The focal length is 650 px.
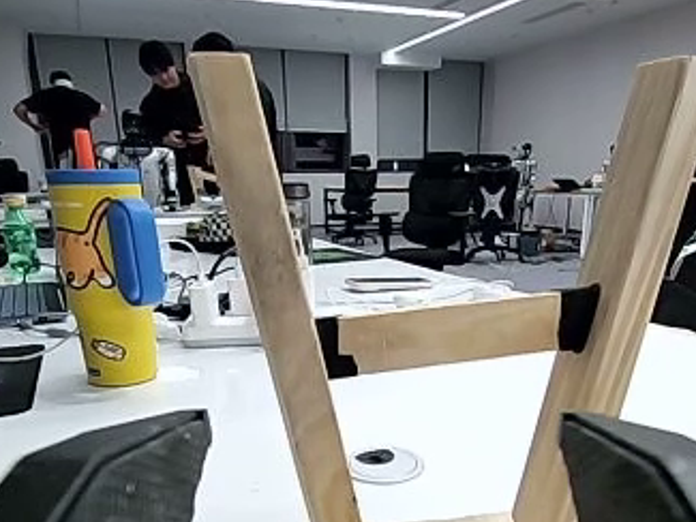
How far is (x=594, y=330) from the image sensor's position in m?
0.27

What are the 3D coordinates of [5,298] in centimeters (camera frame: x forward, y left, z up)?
(109.1, 55.6, -6.6)

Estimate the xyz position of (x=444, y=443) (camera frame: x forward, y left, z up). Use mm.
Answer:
(476, -74, -139)

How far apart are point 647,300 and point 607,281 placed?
1.8cm

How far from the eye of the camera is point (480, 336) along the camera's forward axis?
261 mm

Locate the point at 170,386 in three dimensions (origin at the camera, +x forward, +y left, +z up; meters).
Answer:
(0.651, 0.180, -0.127)

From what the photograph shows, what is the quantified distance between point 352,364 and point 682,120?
0.16 meters

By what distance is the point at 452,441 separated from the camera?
1.577 feet

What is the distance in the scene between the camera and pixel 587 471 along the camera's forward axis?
83mm

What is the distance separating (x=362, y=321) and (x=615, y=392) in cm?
11.1

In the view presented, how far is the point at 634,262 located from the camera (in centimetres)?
26.1

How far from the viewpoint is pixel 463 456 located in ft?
1.48

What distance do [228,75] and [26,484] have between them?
0.18 meters

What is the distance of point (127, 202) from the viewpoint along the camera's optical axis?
0.62 metres

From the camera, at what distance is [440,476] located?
1.381 ft

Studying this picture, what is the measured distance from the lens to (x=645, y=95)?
27.0 centimetres

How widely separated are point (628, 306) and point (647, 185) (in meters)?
0.05
